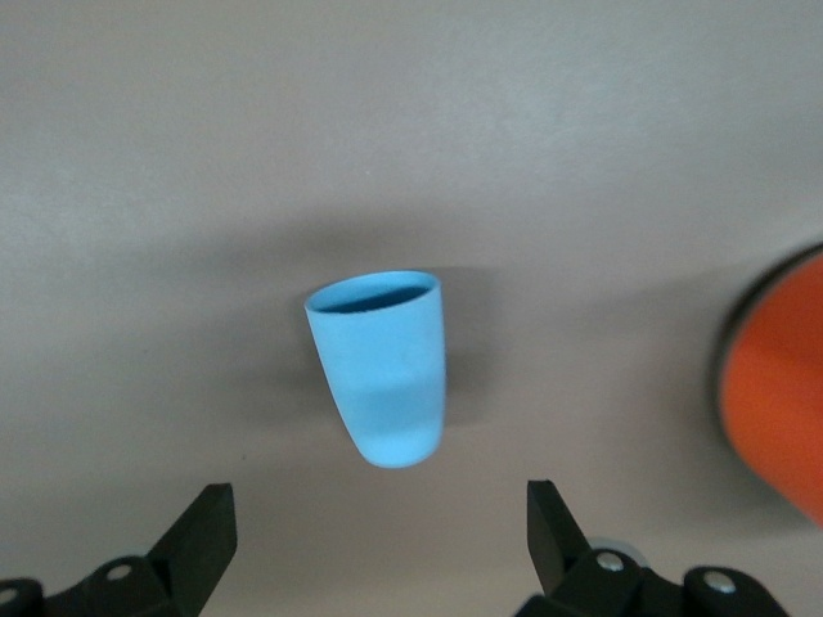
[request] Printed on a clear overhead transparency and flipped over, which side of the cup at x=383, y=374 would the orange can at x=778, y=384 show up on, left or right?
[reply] Left.
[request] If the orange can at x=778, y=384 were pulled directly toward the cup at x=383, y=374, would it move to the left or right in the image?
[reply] Left.
